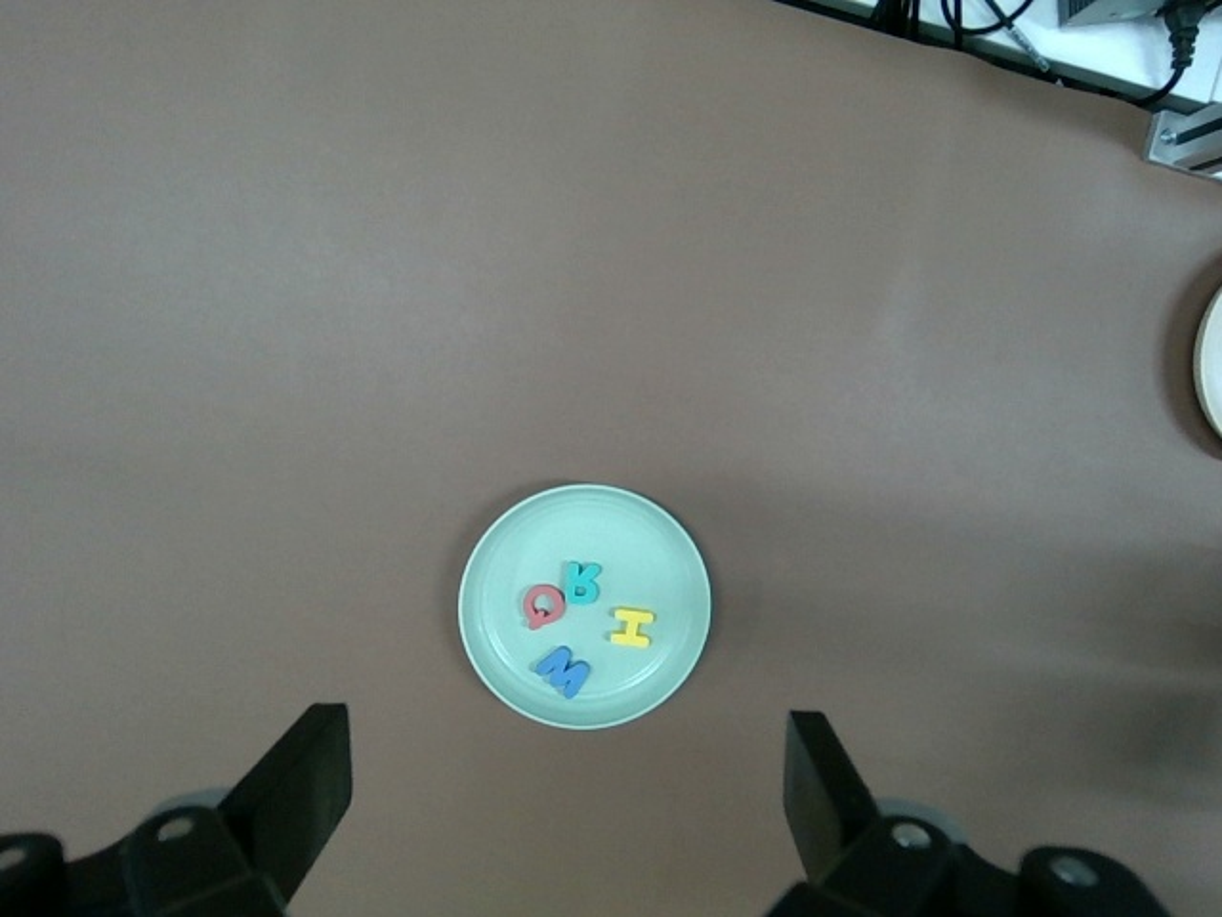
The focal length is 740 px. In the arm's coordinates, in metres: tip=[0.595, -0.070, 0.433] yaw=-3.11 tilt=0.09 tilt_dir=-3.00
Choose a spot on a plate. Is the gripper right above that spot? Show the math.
Plate: at (583, 597)
Spot straight below the gripper: (555, 503)
Offset right in the picture ≈ 0.021 m
Offset up in the picture ≈ -0.078 m
Picture right, in the arm's axes = (cos(yaw), sin(yaw)) = (cos(-3.11), sin(-3.11)) = (-1.000, -0.032)
Picture up, in the arm's axes = (-sin(yaw), cos(yaw)) = (0.032, -1.000)
Move = offset right × picture right + offset up × picture up = 0.021 × (-1.000, -0.032) + (-0.078) × (0.032, -1.000) = (-0.023, 0.077) m
New position = tip + move = (0.595, -0.070) + (-0.023, 0.077) = (0.572, 0.007) m
Distance to move = √((-0.023)² + 0.077²) = 0.080 m
Lined up (within 0.02 m)? 0.080 ≥ 0.02, so no
